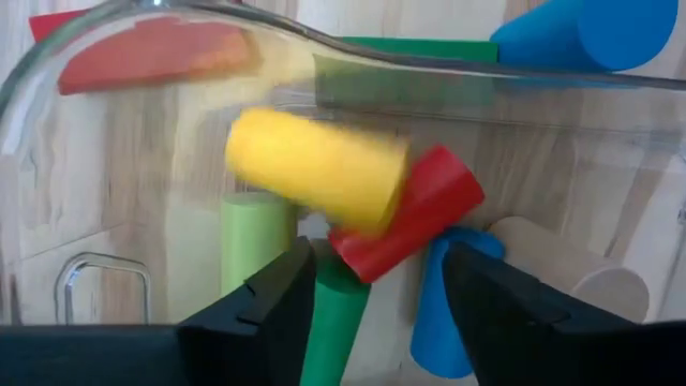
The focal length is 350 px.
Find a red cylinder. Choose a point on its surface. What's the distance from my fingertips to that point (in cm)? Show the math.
Where the fingertips would meet: pixel (378, 257), depth ≈ 11.0 cm
Red cylinder: pixel (413, 211), depth ≈ 12.4 cm
Ahead = object depth - fingertip depth = 12.4 - 11.0 = 1.4 cm
Right of the fingertips ≈ 1.4 cm
Down from the fingertips ≈ -1.4 cm
Total distance = √(ahead² + right² + down²) = √(1.4² + 1.4² + (-1.4)²) = 2.4 cm
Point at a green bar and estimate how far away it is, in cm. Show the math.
Pixel: (429, 48)
Edge pixels: (342, 39), (498, 52)
Span in pixels = √((498 - 342)² + (52 - 39)²) = 157 px
True span ≈ 6.4 cm
Distance = focal length · true span / span in pixels = 350 · 6.4 / 157 = 14.3 cm
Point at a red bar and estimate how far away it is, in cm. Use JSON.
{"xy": [150, 52], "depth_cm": 12.6}
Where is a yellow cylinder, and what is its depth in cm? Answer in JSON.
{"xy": [316, 168], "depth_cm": 11.5}
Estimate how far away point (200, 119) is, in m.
0.149
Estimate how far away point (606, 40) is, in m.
0.096
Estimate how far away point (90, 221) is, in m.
0.154
